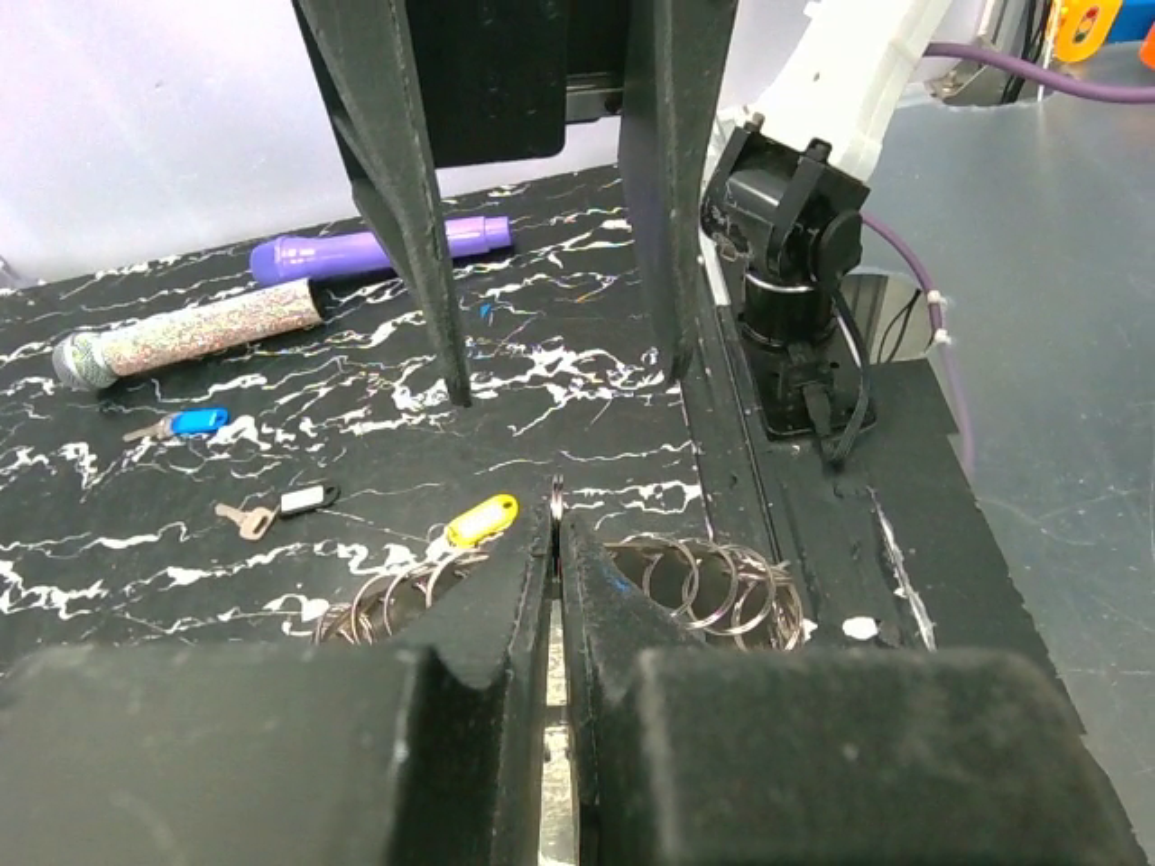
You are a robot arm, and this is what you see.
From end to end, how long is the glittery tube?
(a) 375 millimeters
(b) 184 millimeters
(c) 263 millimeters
b

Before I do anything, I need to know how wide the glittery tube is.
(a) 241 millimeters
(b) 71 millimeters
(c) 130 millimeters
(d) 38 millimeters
d

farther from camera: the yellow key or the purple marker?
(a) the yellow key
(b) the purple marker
b

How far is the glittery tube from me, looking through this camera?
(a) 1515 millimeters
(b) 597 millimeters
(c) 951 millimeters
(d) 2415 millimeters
b

